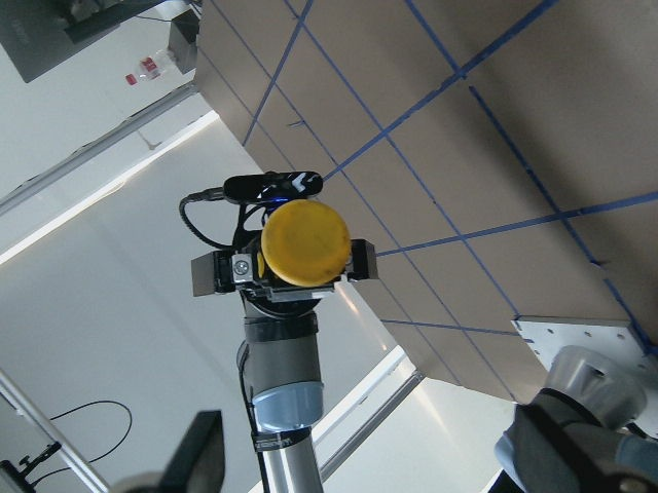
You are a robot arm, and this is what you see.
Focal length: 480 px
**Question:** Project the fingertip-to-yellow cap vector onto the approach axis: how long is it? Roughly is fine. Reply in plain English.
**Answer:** The yellow cap: 15 cm.

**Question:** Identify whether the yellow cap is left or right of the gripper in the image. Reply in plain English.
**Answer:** Left, no doubt.

